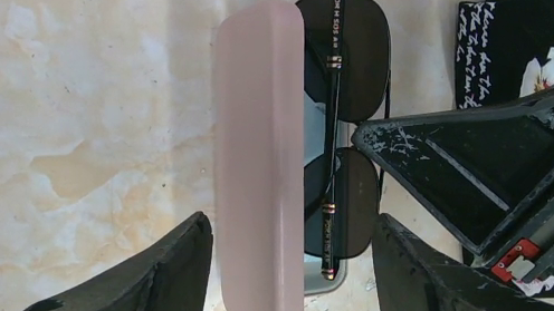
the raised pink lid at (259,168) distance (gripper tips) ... 1.8 inches.
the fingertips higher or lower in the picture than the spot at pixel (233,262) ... Higher.
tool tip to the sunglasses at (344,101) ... 3.1 inches.
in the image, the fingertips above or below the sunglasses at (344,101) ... Below.
